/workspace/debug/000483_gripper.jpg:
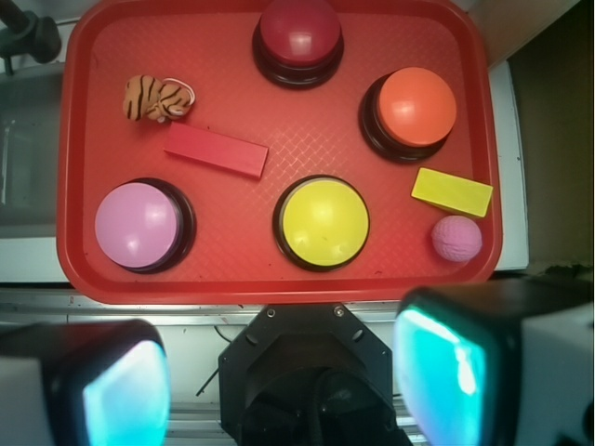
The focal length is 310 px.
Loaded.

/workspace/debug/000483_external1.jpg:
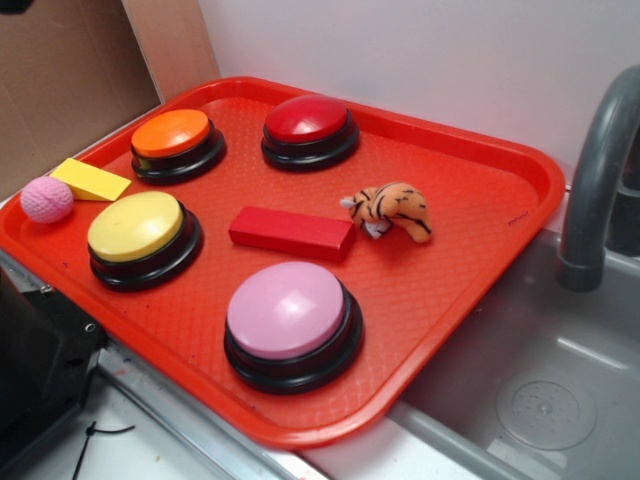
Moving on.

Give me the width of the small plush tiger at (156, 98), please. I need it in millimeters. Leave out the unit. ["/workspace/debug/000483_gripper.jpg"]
32
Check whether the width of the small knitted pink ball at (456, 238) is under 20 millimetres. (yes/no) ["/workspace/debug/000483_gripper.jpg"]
No
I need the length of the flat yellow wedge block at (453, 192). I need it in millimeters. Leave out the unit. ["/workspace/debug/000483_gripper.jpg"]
67
